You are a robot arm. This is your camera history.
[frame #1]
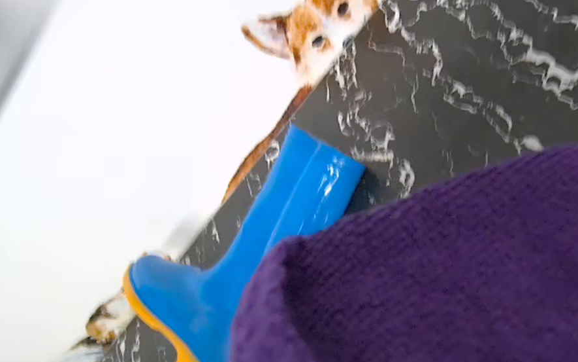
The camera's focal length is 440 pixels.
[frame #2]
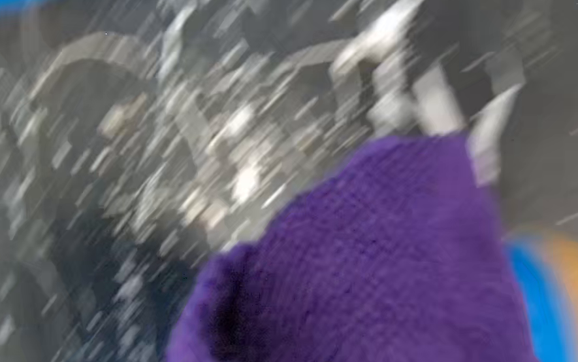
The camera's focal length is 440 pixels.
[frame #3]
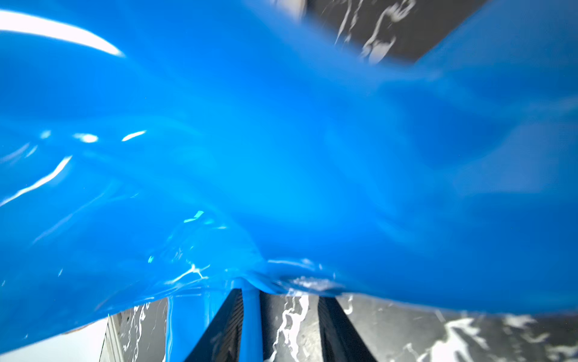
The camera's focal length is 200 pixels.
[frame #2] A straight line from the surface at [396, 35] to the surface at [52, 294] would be 0.175 meters long.
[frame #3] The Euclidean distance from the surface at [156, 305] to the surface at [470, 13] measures 0.520 meters.
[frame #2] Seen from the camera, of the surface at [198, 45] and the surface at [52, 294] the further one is the surface at [52, 294].
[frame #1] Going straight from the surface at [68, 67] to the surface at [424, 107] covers 0.367 meters.
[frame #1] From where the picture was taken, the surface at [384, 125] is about 0.461 meters away.
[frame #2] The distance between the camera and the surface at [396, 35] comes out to 0.157 meters.
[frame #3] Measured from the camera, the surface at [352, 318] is 0.153 meters away.
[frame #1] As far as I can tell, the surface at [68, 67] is 0.532 meters from the camera.
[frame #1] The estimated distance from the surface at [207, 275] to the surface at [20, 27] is 0.287 meters.
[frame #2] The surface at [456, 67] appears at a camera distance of 0.155 meters.
